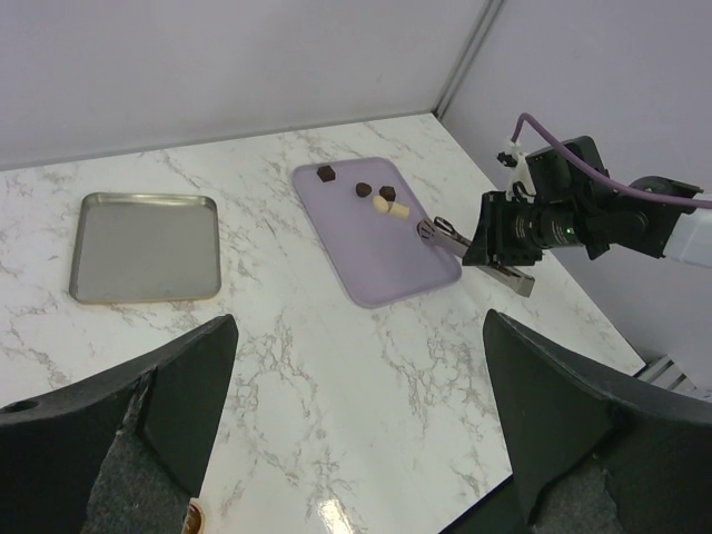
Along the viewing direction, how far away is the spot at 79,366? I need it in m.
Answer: Somewhere near 0.506 m.
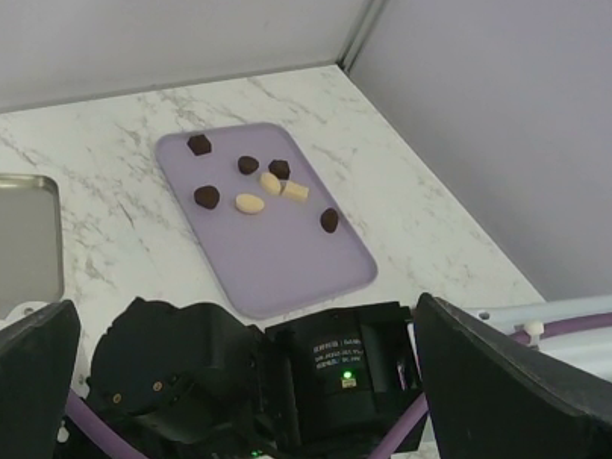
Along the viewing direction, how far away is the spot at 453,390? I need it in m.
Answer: Somewhere near 0.123 m.
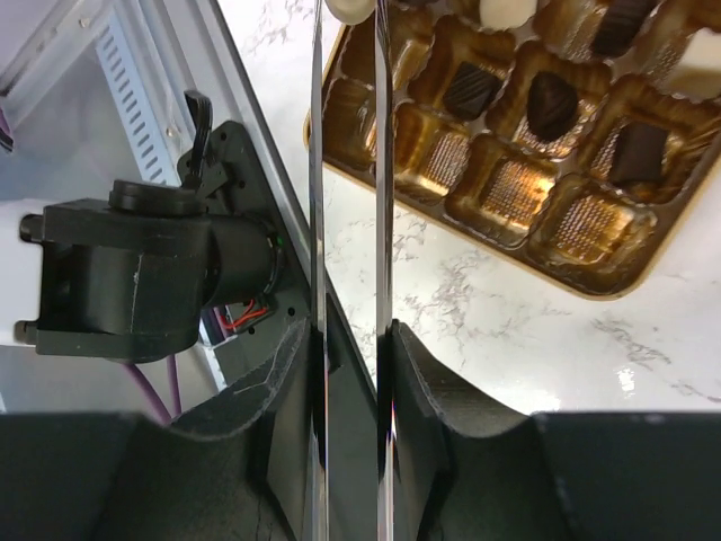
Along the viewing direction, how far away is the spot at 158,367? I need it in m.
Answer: Somewhere near 0.394 m.
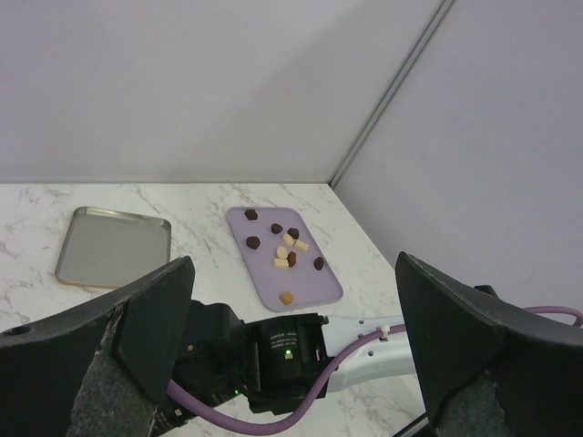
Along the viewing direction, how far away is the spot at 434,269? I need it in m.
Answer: Somewhere near 0.122 m.
